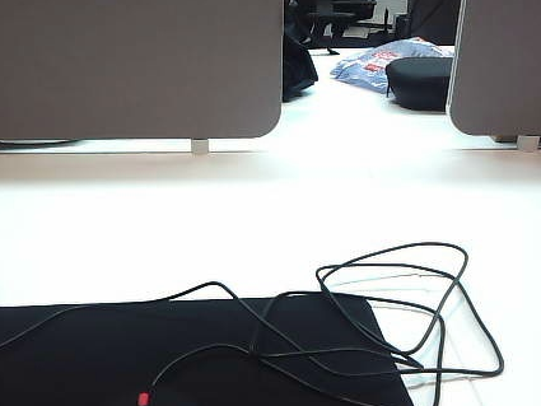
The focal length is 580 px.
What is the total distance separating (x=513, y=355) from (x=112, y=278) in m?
0.29

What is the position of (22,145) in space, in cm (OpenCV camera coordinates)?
(-33.5, -7.8, 76.2)

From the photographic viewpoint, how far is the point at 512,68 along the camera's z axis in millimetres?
705

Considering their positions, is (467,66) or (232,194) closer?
(232,194)

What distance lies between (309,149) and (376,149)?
0.08m

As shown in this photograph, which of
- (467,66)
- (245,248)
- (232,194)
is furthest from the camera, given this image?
(467,66)

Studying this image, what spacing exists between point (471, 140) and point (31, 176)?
0.56 metres

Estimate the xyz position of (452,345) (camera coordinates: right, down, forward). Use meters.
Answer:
(0.119, 0.093, 0.389)

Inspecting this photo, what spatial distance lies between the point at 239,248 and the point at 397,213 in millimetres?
169

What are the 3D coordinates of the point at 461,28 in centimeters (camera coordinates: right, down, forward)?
(21.5, -19.7, 68.2)

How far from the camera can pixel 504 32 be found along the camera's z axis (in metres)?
0.69

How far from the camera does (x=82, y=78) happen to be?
2.230 feet

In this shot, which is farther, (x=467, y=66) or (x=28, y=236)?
(x=467, y=66)

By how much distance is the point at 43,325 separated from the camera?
391 millimetres

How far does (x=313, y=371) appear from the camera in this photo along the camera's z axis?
355mm

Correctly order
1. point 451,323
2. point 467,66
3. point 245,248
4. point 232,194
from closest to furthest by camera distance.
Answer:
point 451,323 → point 245,248 → point 232,194 → point 467,66

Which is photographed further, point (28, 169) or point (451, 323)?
point (28, 169)

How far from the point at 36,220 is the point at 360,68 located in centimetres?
72.3

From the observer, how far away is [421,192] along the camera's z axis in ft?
2.05

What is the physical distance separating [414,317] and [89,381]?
0.738 feet

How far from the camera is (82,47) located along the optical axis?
66.3 cm

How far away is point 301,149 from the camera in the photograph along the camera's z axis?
0.75m

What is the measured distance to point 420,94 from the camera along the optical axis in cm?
90.6
